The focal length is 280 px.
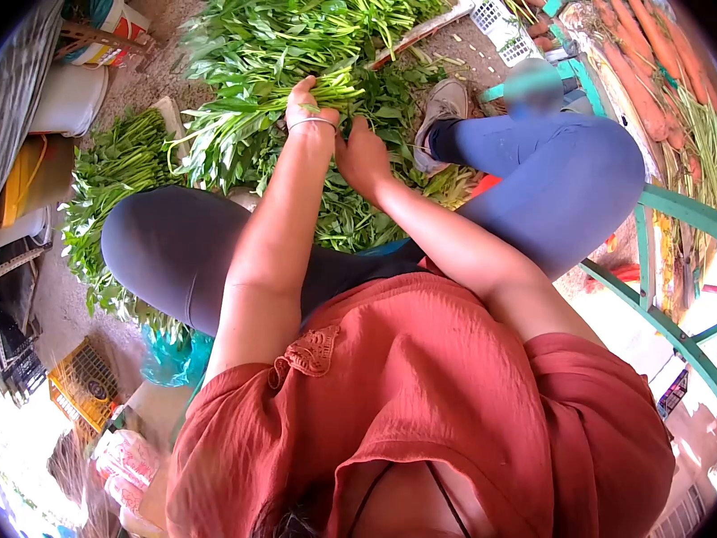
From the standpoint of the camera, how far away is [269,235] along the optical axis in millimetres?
265

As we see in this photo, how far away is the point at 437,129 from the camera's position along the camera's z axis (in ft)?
1.530

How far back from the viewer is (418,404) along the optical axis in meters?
0.142

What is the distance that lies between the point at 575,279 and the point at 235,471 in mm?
1002

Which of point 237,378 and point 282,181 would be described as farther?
point 282,181

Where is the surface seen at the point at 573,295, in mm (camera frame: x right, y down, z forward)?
(741, 83, 736)

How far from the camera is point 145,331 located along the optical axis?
669 mm

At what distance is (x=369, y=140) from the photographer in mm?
341

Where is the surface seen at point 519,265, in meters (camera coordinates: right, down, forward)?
(0.157, -0.005, 0.236)

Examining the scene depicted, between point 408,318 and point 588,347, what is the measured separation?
14.7 cm

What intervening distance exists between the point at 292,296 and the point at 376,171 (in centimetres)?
18.7

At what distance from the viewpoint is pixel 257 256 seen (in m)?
0.263

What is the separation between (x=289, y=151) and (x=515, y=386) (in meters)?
0.308

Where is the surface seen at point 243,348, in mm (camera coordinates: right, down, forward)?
(-94, 64, 205)

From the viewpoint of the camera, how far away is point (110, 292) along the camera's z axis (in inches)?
20.64

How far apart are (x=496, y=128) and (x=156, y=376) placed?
1021 millimetres

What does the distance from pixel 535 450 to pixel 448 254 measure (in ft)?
0.758

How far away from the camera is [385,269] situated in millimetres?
328

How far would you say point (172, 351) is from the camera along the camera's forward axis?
63.9 centimetres
